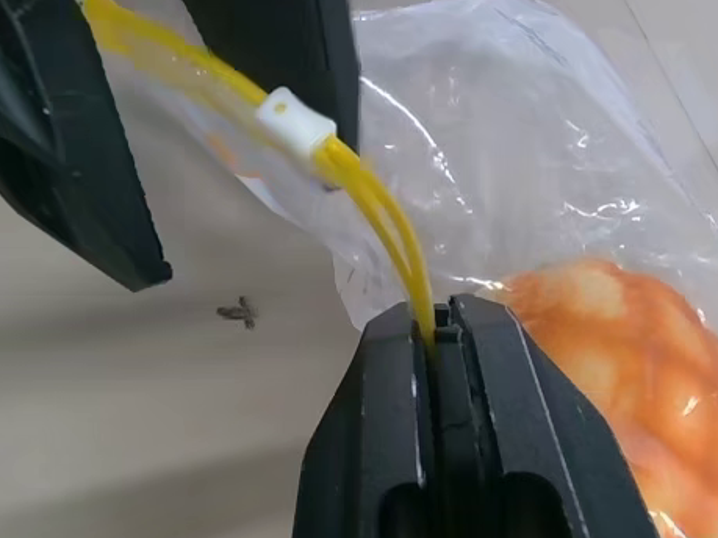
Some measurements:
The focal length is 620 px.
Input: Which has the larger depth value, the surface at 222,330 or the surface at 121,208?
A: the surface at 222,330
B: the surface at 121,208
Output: A
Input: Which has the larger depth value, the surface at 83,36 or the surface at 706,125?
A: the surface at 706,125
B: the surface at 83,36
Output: A
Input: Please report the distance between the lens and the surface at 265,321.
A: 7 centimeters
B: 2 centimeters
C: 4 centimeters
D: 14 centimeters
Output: D
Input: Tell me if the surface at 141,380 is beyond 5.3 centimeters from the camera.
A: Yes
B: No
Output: A
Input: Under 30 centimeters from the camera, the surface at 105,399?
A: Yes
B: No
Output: A
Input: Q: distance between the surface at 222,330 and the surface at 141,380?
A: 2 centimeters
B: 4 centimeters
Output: A
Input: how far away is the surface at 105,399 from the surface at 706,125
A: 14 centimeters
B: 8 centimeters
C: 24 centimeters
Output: C
